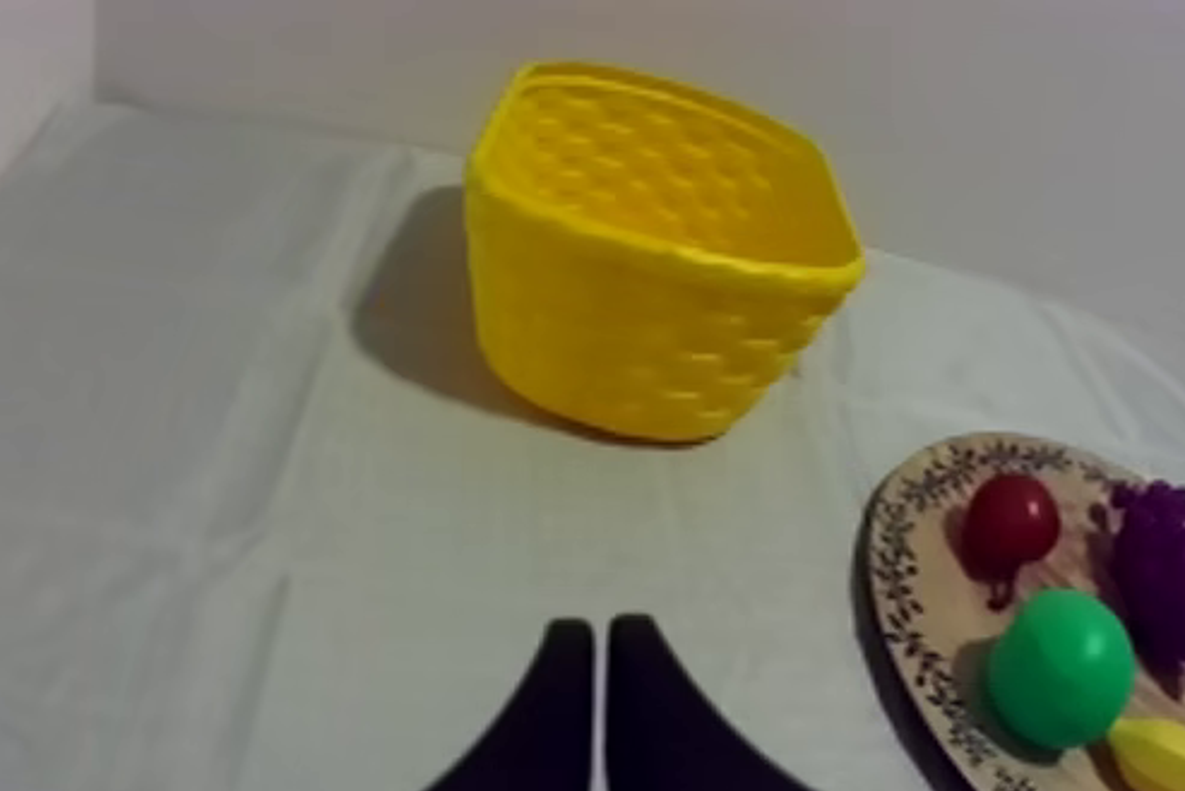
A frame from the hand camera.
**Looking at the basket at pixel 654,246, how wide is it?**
6.7 in

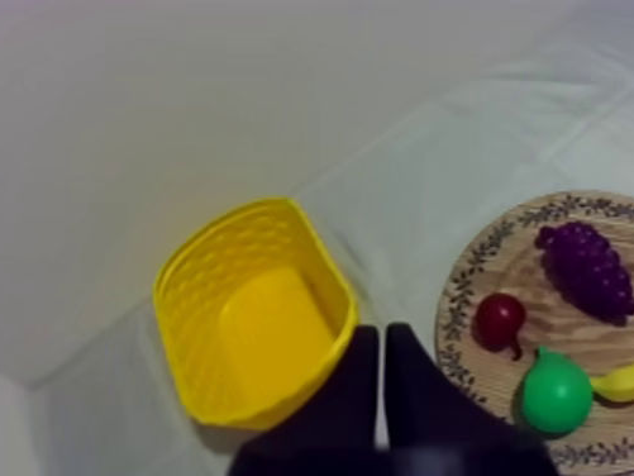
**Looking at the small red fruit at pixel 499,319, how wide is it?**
1.9 in

